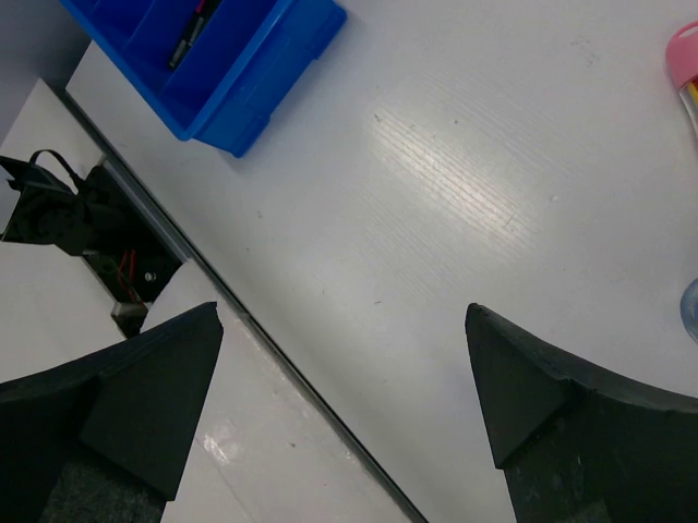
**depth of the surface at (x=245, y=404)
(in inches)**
17.9

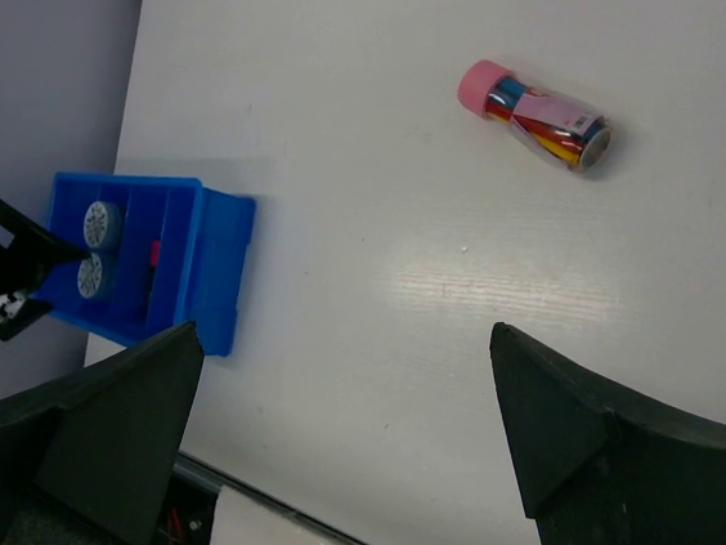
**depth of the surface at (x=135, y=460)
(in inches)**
4.3

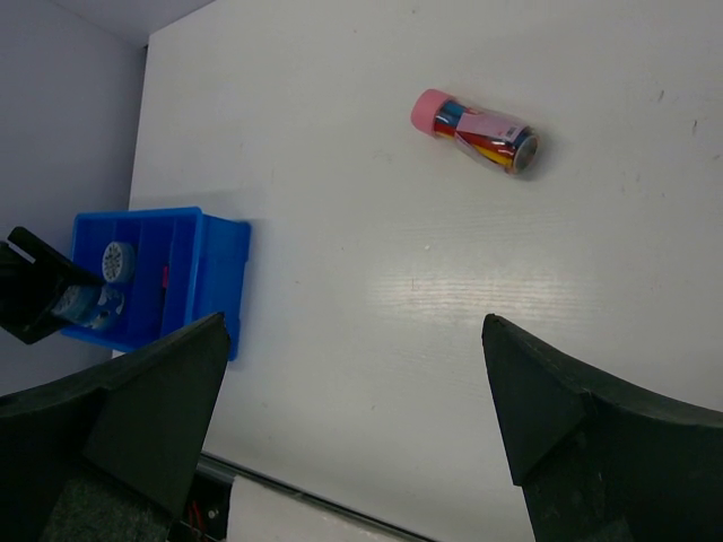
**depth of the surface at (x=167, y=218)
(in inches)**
23.4

